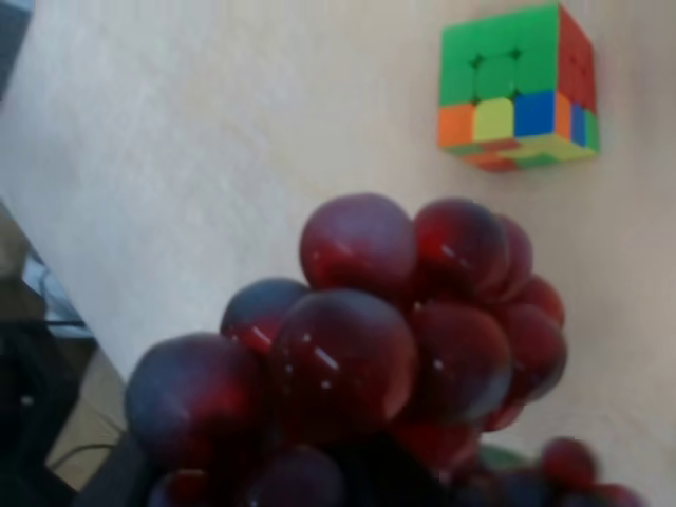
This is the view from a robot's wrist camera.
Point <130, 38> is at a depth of 584 millimetres.
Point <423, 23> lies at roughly 377 millimetres from the camera.
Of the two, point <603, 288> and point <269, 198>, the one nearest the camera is point <603, 288>.
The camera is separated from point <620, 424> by 301 millimetres.
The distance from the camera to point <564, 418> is 319 millimetres.
